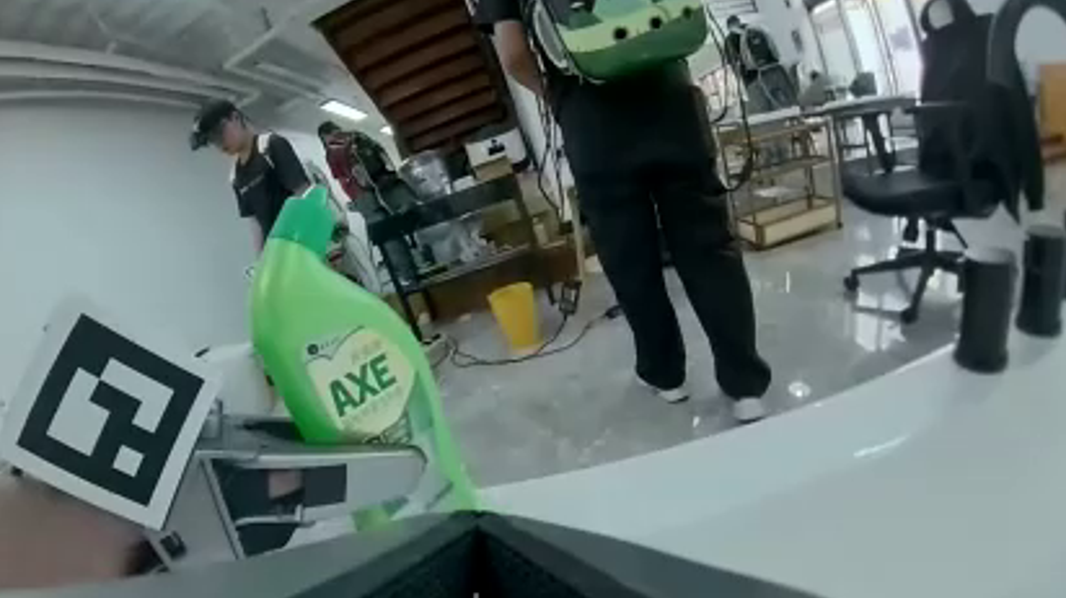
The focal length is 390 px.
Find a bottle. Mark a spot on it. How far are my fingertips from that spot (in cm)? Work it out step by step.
Where the fingertips would meet: pixel (453, 506), depth ≈ 10.7 cm
Bottle: pixel (348, 363), depth ≈ 20.4 cm
Ahead = object depth - fingertip depth = 20.4 - 10.7 = 9.7 cm
Right of the fingertips ≈ -6.3 cm
Down from the fingertips ≈ -3.1 cm
Total distance = √(ahead² + right² + down²) = √(9.7² + (-6.3)² + (-3.1)²) = 12.0 cm
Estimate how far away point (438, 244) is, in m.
2.834
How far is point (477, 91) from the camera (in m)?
3.516
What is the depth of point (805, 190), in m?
2.021
